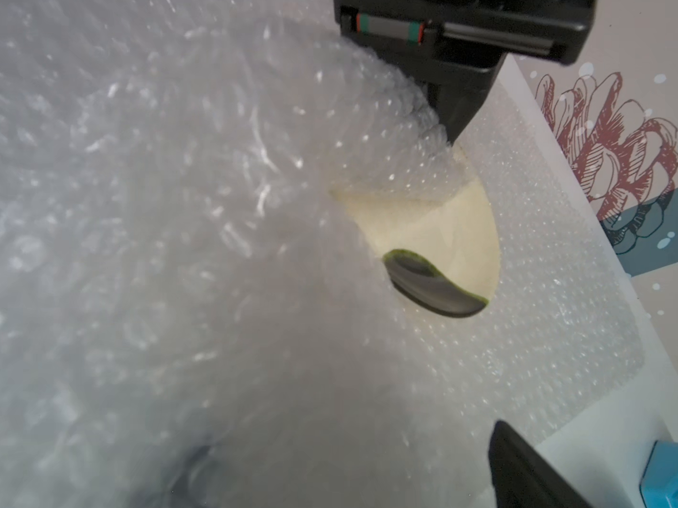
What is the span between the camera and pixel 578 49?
10.9 cm

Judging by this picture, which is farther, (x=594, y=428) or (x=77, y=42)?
(x=594, y=428)

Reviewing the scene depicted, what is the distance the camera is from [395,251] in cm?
16.3

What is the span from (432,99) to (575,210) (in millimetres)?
353

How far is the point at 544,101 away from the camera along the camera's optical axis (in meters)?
0.480

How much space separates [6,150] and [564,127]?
0.592 meters

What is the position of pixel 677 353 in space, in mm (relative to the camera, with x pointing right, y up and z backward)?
(483, -132, -431)

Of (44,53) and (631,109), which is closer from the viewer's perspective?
(44,53)

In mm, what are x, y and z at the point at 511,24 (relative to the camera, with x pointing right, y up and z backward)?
(62, 76, -111)

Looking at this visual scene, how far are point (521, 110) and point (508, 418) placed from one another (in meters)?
0.379

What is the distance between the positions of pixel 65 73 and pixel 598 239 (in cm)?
52.3

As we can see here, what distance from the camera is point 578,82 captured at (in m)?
0.447

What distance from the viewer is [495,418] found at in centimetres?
17.9

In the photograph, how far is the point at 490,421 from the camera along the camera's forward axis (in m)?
0.176

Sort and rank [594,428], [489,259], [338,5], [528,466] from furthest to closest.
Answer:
[594,428]
[489,259]
[338,5]
[528,466]

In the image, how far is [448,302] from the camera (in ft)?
0.553

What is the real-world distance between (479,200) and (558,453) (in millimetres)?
169

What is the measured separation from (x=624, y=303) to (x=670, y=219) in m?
0.141

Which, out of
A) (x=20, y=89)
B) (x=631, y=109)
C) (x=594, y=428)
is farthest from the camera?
(x=631, y=109)

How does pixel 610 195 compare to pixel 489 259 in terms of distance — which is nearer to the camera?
pixel 489 259

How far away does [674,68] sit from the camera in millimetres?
378

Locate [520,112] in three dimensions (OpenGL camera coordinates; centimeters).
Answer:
(23.2, 16.8, -39.9)

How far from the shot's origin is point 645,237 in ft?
1.410
